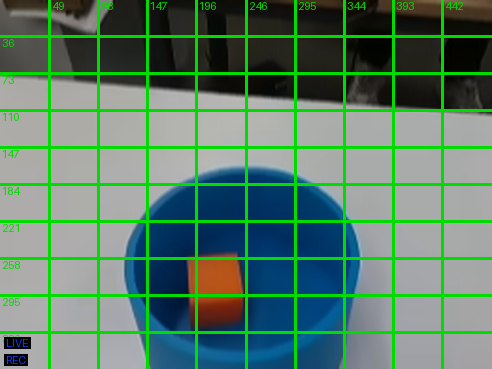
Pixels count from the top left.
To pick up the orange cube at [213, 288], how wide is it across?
1.7 in.
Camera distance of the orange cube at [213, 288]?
17.9 in.
